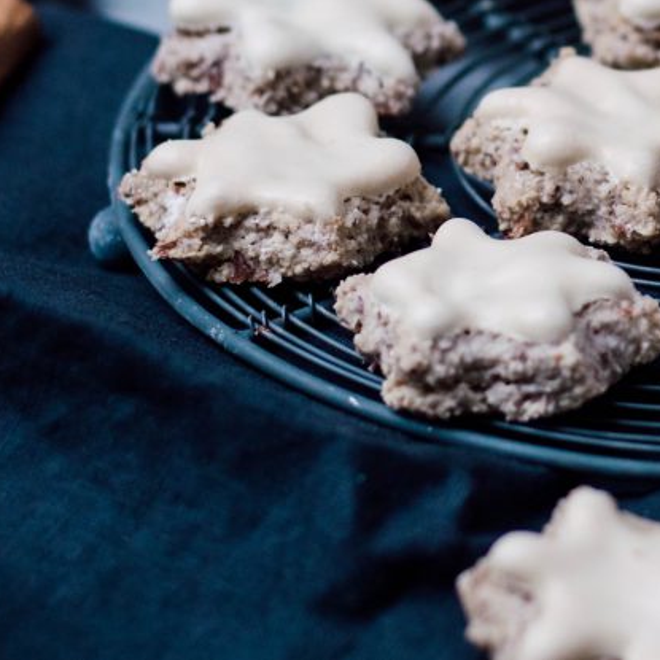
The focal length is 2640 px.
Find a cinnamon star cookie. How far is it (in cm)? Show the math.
Location: (285, 196)
Opposite edges: (129, 204), (434, 190)
Apparent size = √((434 − 129)² + (204 − 190)²) = 305 px
True size ≈ 5.4 cm
Distance = focal length × true size ÷ apparent size = 2640 × 5.4 ÷ 305 = 46.7 cm
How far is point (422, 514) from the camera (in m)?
0.42
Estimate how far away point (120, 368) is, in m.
0.44
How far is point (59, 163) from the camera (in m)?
0.52
